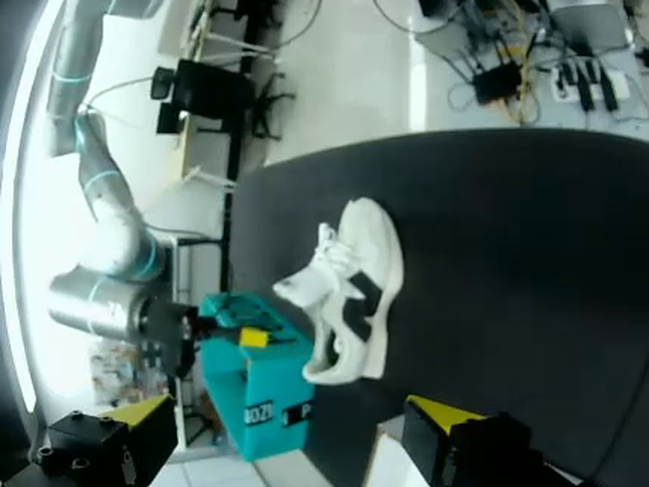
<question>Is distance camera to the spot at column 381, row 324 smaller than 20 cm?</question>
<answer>no</answer>
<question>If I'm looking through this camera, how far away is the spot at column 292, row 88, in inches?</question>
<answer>roughly 94.3 in</answer>
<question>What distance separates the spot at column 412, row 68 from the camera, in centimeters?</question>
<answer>roughly 133.0 cm</answer>
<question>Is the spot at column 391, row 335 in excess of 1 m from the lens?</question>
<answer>no</answer>
